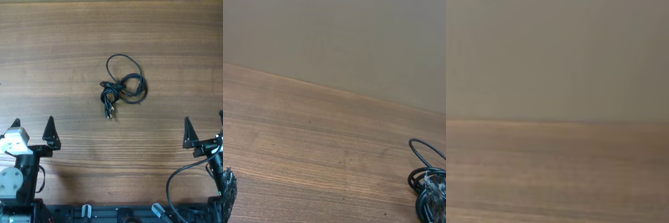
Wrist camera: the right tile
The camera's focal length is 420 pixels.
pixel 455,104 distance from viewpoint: 25.0 in
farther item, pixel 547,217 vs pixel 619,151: pixel 619,151
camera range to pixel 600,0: 22.6 in
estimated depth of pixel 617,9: 22.8 in
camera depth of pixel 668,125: 24.8 in
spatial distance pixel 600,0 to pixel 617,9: 1.0 in
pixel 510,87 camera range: 24.5 in
